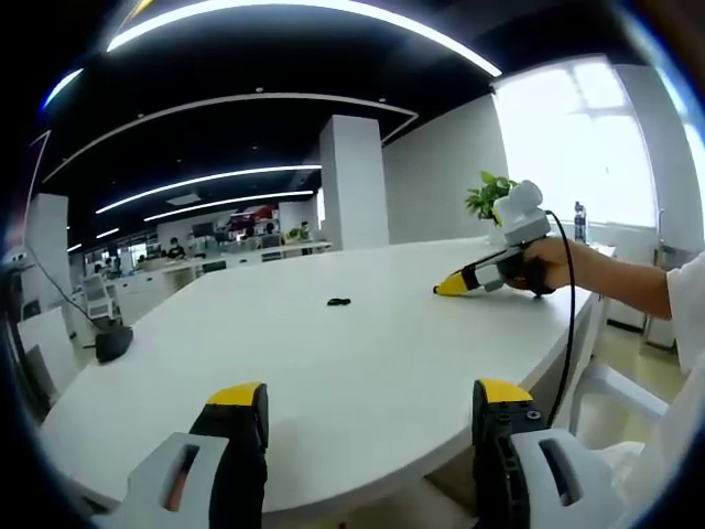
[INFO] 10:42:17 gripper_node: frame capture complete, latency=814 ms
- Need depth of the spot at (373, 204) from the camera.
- 3.17 meters
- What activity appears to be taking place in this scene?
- A person appears to be demonstrating or collecting data for a manipulation task with hand-held grippers.
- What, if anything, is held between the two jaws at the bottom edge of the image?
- Nothing is held between the jaws, which are open.
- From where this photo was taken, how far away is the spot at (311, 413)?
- 0.11 meters
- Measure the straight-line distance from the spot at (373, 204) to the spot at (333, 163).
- 0.81 meters
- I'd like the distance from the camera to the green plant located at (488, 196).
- 0.98 meters
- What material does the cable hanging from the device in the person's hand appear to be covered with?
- The cable appears to be covered with black plastic or rubber.
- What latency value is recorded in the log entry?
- The recorded latency is 814 ms.
